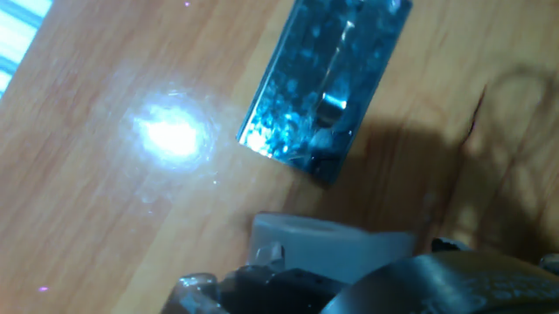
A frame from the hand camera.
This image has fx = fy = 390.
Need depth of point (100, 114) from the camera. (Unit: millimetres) 340
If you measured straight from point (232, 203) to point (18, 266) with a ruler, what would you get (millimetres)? 186
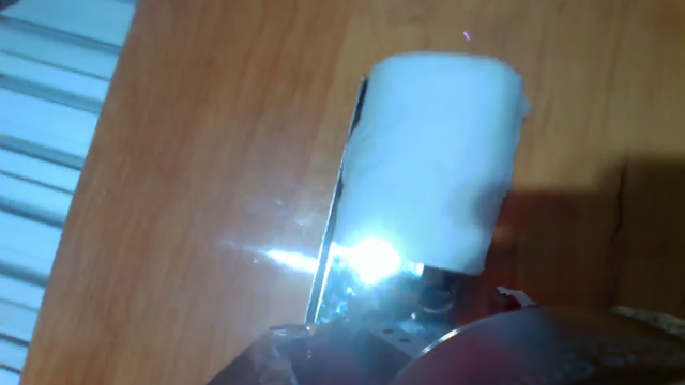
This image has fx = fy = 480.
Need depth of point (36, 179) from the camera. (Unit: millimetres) 366
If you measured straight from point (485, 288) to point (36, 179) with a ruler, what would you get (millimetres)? 339
